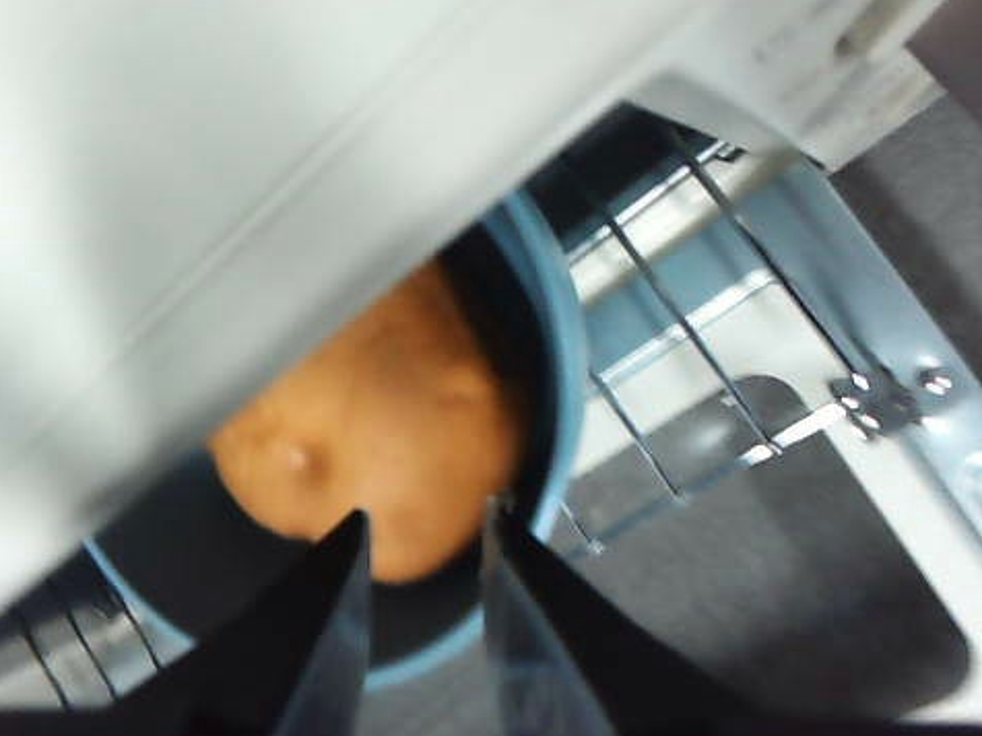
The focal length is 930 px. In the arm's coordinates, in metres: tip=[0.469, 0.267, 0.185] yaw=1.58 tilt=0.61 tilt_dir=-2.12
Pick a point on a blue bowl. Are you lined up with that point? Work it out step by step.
Blue bowl: pixel (562, 355)
Going straight down, the gripper lands at: (531, 491)
Error right in the image ≈ 0.005 m
Error up in the image ≈ 0.025 m
Image right, in the arm's axes = (cos(yaw), sin(yaw)) = (cos(1.58), sin(1.58)) = (-0.009, 1.000)
Image up, in the arm's axes = (-sin(yaw), cos(yaw)) = (-1.000, -0.009)
Move = error right × image right + error up × image up = 0.005 × (-0.009, 1.000) + 0.025 × (-1.000, -0.009) = (-0.025, 0.005) m
New position = tip + move = (0.469, 0.267) + (-0.025, 0.005) = (0.444, 0.272) m
Length of the move = √((-0.025)² + 0.005²) = 0.025 m
Lined up (within 0.02 m)? 0.025 ≥ 0.02, so no
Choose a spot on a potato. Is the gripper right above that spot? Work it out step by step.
Potato: pixel (380, 425)
Going straight down, the gripper lands at: (531, 491)
Error right in the image ≈ -0.027 m
Error up in the image ≈ 0.010 m
Image right, in the arm's axes = (cos(yaw), sin(yaw)) = (cos(1.58), sin(1.58)) = (-0.009, 1.000)
Image up, in the arm's axes = (-sin(yaw), cos(yaw)) = (-1.000, -0.009)
Move = error right × image right + error up × image up = -0.027 × (-0.009, 1.000) + 0.010 × (-1.000, -0.009) = (-0.010, -0.027) m
New position = tip + move = (0.469, 0.267) + (-0.010, -0.027) = (0.459, 0.240) m
Length of the move = √((-0.010)² + (-0.027)²) = 0.029 m
Lined up (within 0.02 m)? 0.029 ≥ 0.02, so no
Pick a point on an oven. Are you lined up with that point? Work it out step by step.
Oven: pixel (71, 128)
Going straight down, the gripper lands at: (531, 491)
Error right in the image ≈ -0.015 m
Error up in the image ≈ 0.050 m
Image right, in the arm's axes = (cos(yaw), sin(yaw)) = (cos(1.58), sin(1.58)) = (-0.009, 1.000)
Image up, in the arm's axes = (-sin(yaw), cos(yaw)) = (-1.000, -0.009)
Move = error right × image right + error up × image up = -0.015 × (-0.009, 1.000) + 0.050 × (-1.000, -0.009) = (-0.050, -0.015) m
New position = tip + move = (0.469, 0.267) + (-0.050, -0.015) = (0.419, 0.252) m
Length of the move = √((-0.050)² + (-0.015)²) = 0.052 m
Lined up (within 0.02 m)? 0.052 ≥ 0.02, so no
